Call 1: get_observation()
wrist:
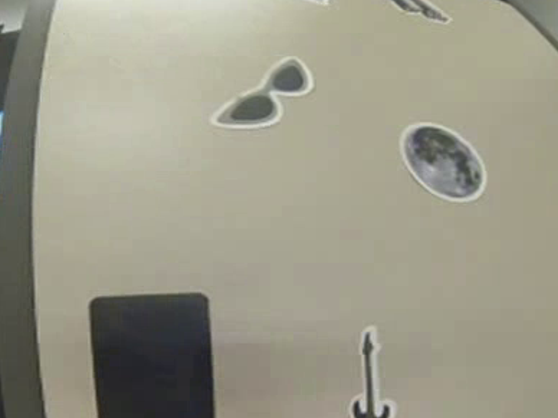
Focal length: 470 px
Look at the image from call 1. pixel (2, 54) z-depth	74.4 centimeters.
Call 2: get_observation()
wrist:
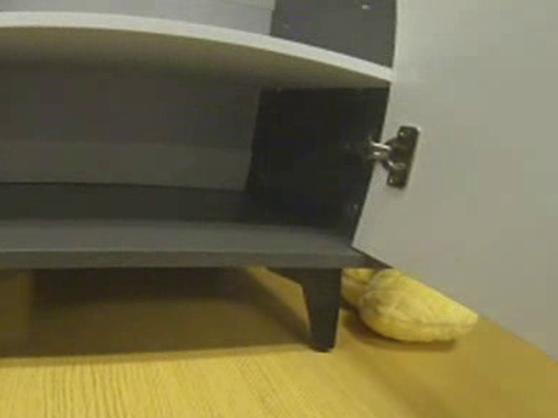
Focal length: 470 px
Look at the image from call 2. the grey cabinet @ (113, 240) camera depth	27.9 centimeters.
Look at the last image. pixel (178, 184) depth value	51.9 centimeters.
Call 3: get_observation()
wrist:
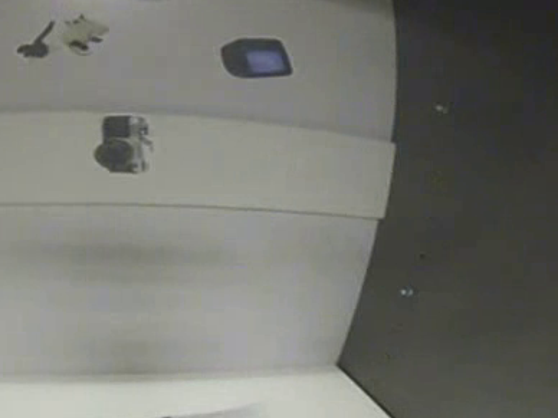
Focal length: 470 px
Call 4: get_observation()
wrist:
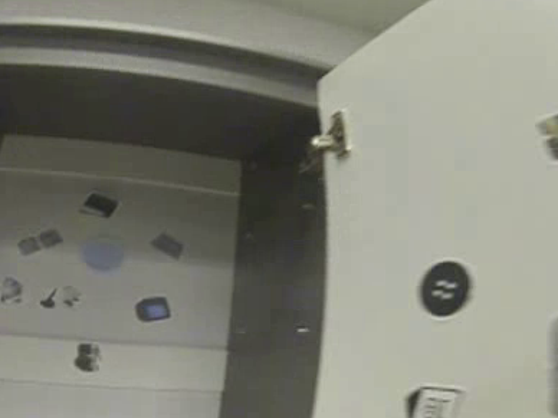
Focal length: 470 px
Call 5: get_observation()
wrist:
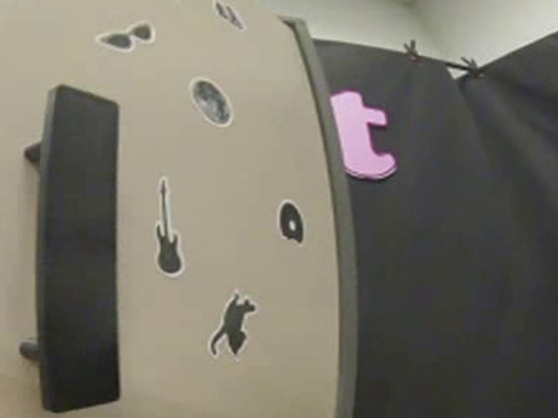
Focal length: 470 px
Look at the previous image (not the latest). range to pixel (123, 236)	70.6 centimeters.
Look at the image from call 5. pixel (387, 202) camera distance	107.2 centimeters.
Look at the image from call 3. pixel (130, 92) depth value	26.4 centimeters.
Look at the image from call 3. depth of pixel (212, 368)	31.1 centimeters.
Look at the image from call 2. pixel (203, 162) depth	52.9 centimeters.
